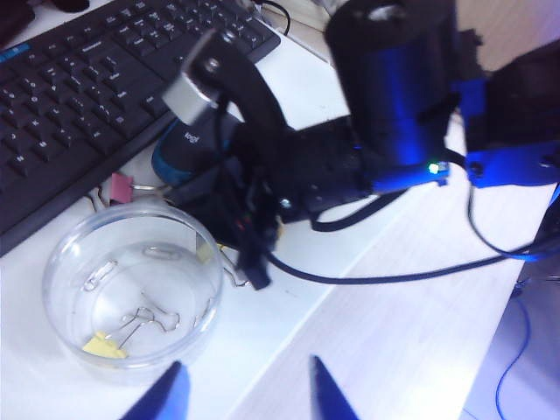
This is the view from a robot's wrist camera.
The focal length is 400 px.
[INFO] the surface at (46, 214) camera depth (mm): 292
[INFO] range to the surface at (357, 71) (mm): 185
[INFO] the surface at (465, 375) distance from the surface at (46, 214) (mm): 378
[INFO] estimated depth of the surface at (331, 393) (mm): 81
